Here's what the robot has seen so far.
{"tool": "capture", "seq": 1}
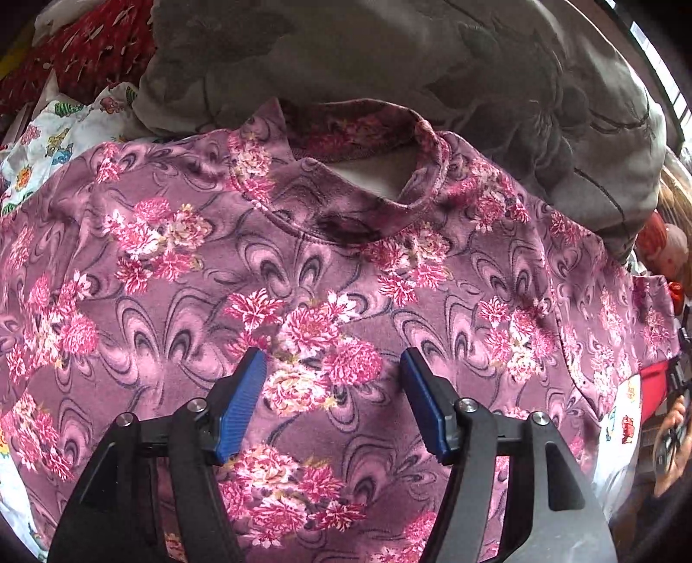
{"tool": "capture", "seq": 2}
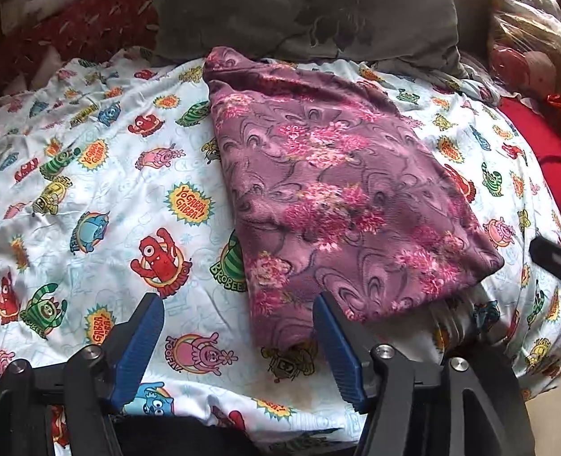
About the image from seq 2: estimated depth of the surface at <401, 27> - 17 in
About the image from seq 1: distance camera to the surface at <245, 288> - 5 in
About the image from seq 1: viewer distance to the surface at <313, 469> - 4 in
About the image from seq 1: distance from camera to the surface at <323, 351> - 4 in
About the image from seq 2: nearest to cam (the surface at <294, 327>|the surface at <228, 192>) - The surface at <294, 327>
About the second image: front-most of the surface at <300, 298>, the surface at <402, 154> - The surface at <300, 298>
